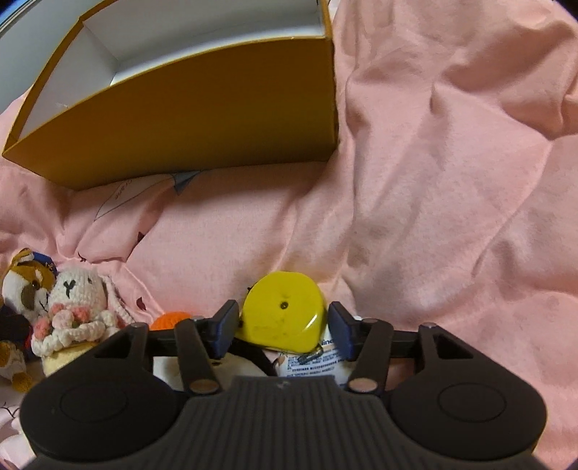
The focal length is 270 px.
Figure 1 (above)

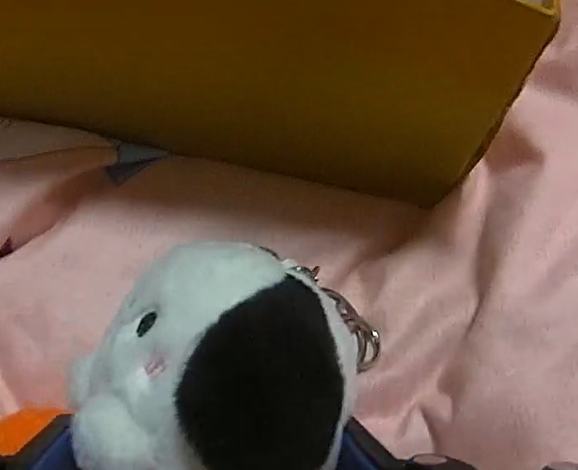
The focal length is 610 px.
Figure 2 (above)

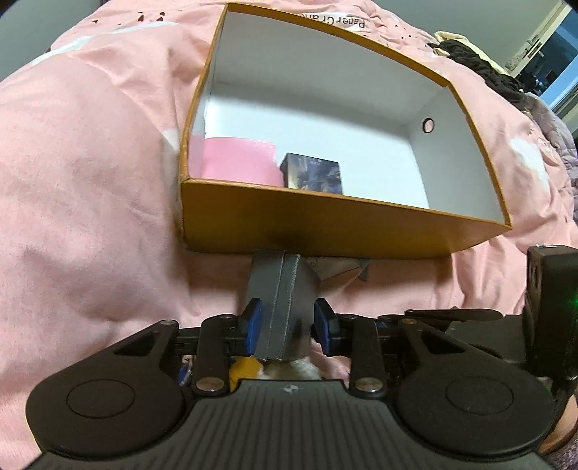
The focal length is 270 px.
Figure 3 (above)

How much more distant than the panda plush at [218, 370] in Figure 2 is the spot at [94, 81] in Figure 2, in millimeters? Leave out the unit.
110

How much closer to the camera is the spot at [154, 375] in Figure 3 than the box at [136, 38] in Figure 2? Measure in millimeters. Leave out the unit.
128

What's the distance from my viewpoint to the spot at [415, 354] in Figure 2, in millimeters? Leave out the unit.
175

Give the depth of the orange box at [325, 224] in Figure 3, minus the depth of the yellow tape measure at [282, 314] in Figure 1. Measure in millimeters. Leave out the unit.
45

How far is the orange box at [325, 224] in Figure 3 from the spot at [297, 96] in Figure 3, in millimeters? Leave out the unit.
208

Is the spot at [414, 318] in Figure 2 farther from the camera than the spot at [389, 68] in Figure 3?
No

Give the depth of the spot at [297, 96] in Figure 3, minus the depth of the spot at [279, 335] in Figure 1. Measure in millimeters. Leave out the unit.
174

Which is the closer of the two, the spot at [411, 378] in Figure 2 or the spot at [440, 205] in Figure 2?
spot at [411, 378] in Figure 2

